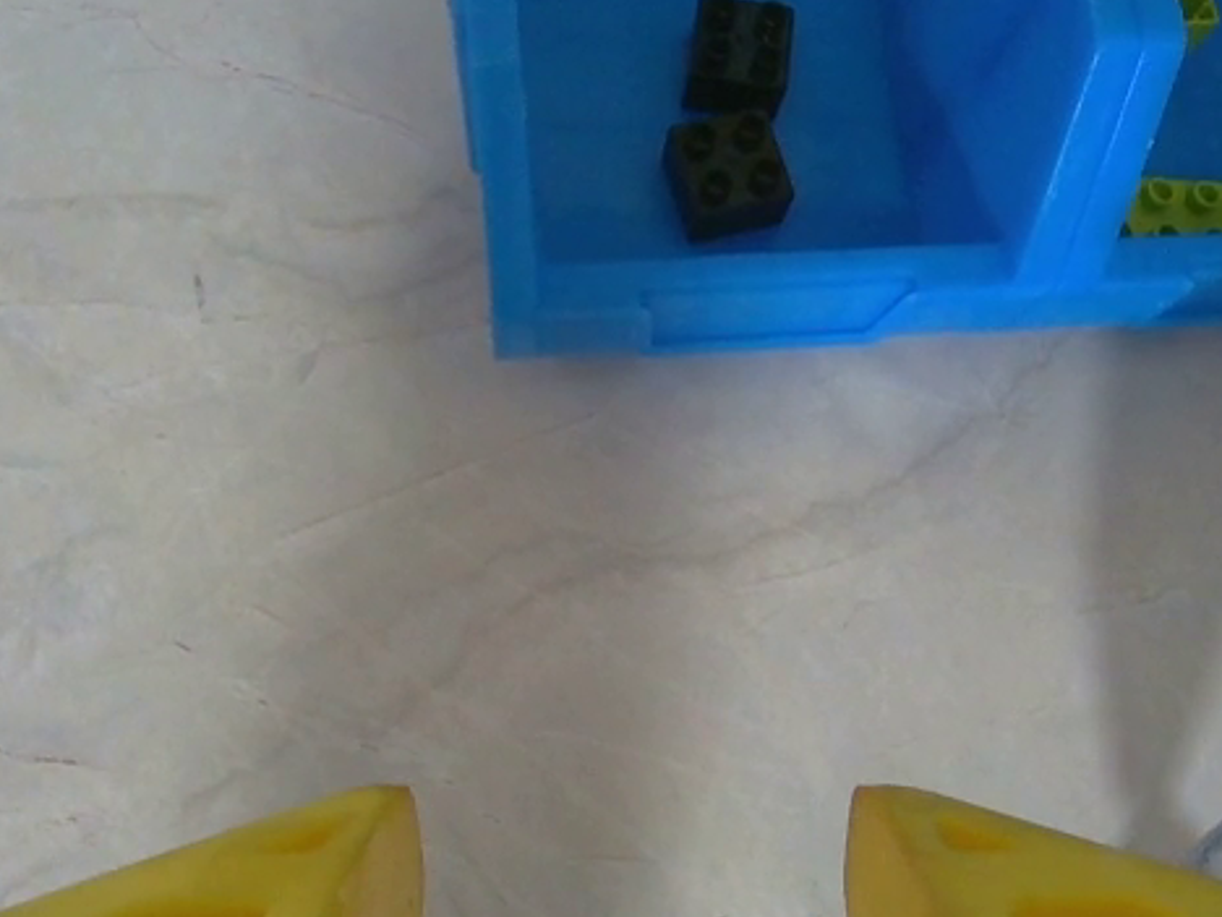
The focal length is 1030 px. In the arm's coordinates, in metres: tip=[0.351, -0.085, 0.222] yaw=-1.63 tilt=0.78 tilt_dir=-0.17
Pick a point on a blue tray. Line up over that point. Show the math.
Blue tray: pixel (996, 74)
Where the gripper would land: (551, 809)
Gap right in the picture ≈ 0.115 m
Gap up in the picture ≈ 0.189 m
Picture right, in the arm's axes = (cos(yaw), sin(yaw)) = (cos(-1.63), sin(-1.63)) = (-0.059, -0.998)
Picture up, in the arm's axes = (-sin(yaw), cos(yaw)) = (0.998, -0.059)
Move = gap right × picture right + gap up × picture up = 0.115 × (-0.059, -0.998) + 0.189 × (0.998, -0.059) = (0.182, -0.126) m
Target = tip + move = (0.351, -0.085) + (0.182, -0.126) = (0.533, -0.211) m
Length of the move = √(0.182² + (-0.126)²) = 0.221 m
Lined up before the move (within 0.02 m)? 0.221 ≥ 0.02, so no
